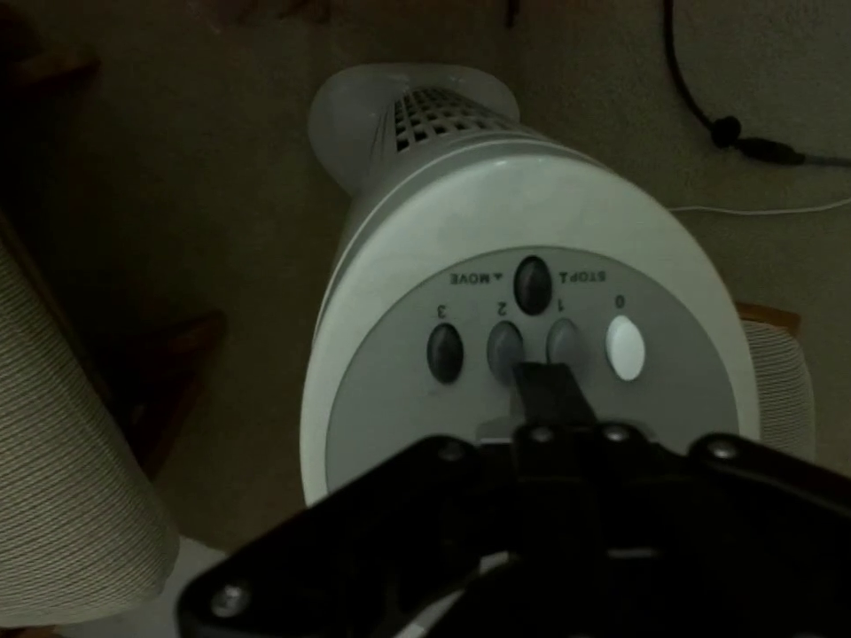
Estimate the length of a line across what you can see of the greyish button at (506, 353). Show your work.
Actual span: about 1.9 cm
Opposite edges: (506, 322), (506, 384)
Span in pixels = 384 - 322 = 62 px
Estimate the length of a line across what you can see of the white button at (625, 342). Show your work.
Actual span: about 1.9 cm
Opposite edges: (625, 316), (625, 380)
Span in pixels = 380 - 316 = 64 px
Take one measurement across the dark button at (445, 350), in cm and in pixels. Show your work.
Actual span: about 1.8 cm
Opposite edges: (445, 323), (445, 383)
Span in pixels = 383 - 323 = 60 px
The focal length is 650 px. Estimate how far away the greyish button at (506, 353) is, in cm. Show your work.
Depth = focal length * actual span / span in pixels = 650 * 1.9 / 62 = 19.9 cm
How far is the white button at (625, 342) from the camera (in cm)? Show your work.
Depth = focal length * actual span / span in pixels = 650 * 1.9 / 64 = 19.3 cm
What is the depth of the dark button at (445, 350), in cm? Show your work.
Depth = focal length * actual span / span in pixels = 650 * 1.8 / 60 = 19.5 cm
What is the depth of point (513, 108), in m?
0.849
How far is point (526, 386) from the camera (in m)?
0.153
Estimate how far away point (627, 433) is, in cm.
12.7
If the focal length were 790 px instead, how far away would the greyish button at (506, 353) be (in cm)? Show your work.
Depth = focal length * actual span / span in pixels = 790 * 1.9 / 62 = 24.2 cm
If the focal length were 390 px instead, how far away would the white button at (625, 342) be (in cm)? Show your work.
Depth = focal length * actual span / span in pixels = 390 * 1.9 / 64 = 11.6 cm
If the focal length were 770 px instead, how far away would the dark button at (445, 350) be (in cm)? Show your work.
Depth = focal length * actual span / span in pixels = 770 * 1.8 / 60 = 23.1 cm
